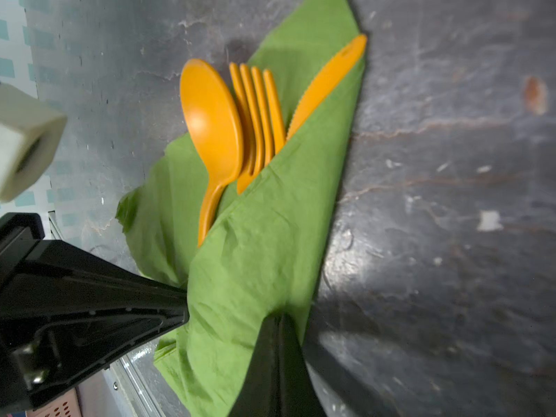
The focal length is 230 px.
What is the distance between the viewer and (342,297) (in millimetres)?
81

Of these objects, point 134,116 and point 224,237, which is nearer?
point 224,237

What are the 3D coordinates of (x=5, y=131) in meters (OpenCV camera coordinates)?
(-0.085, -0.022, 0.072)

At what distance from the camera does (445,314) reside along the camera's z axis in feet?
0.203

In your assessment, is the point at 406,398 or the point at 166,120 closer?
the point at 406,398

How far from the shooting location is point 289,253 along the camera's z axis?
3.38 inches

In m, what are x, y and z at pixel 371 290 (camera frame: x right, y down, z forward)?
(0.029, 0.024, 0.074)

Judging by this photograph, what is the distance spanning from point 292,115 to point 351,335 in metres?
0.073

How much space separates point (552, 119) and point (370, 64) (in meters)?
0.039

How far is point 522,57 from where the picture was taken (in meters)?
0.046

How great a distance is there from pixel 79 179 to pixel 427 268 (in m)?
0.384

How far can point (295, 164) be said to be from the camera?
7.7 cm

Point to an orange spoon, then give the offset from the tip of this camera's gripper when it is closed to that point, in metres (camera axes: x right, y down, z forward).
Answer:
[211,119], offset (-0.026, -0.081, -0.004)

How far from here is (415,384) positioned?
0.070 m

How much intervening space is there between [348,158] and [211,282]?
0.083 m

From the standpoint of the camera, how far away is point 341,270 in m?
0.079

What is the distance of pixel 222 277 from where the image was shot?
0.107 m

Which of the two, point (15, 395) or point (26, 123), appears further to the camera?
point (15, 395)
